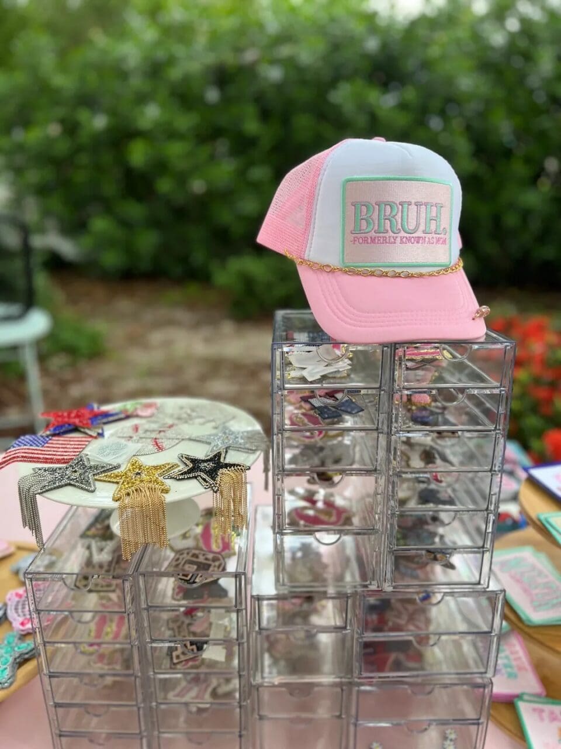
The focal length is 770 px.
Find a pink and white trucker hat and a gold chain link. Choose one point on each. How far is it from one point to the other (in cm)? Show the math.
Pink and white trucker hat: at (376, 243), depth ≈ 71.9 cm
Gold chain link: at (376, 270), depth ≈ 72.3 cm
Gap in the image plane ≈ 2.5 cm
Depth gap = 72.3 − 71.9 = 0.4 cm
Distance = √(gap in the image plane² + depth gap²) = √(2.5² + 0.4²) = 2.5 cm
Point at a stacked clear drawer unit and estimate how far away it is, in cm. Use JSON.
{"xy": [328, 455], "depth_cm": 84.2}
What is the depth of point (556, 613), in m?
0.87
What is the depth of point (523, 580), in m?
0.94
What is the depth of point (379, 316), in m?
0.70
